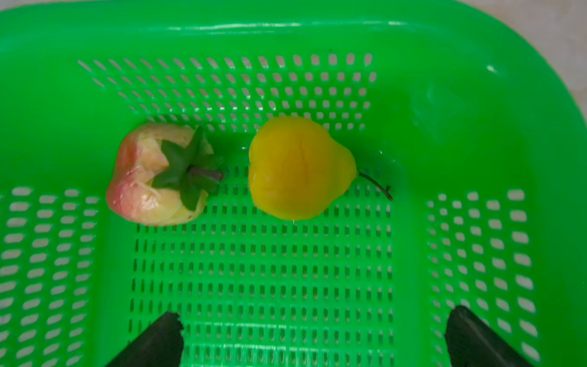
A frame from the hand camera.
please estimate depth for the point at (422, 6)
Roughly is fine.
About 10 centimeters from the camera.
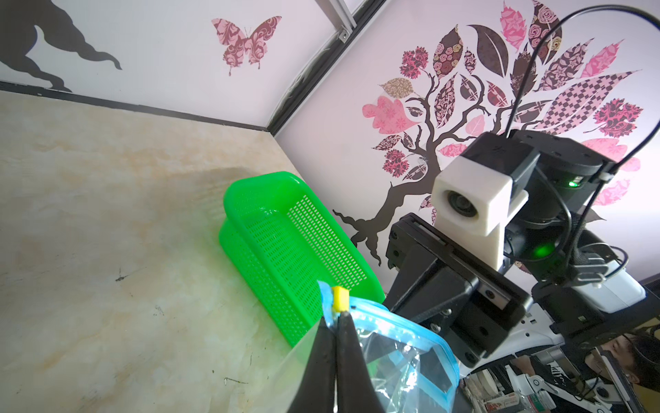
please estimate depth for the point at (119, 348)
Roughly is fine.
About 25 centimeters from the camera.
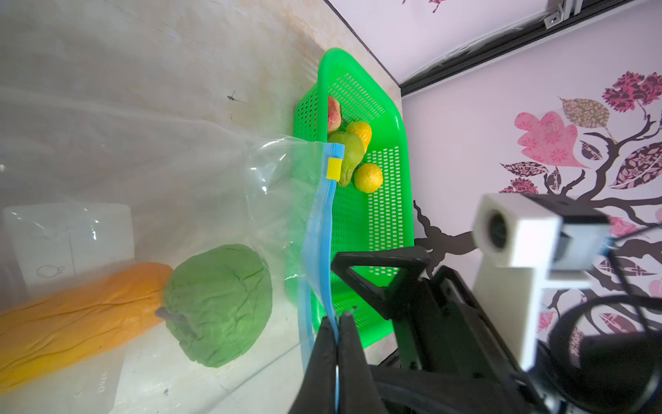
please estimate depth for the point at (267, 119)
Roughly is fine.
About 33 centimeters from the camera.
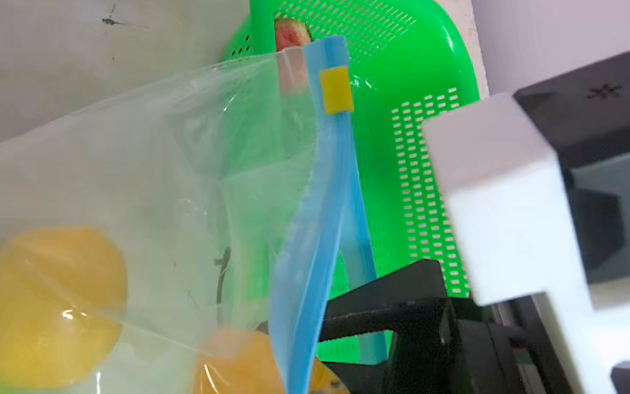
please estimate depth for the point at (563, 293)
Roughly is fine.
About 9 centimeters from the camera.
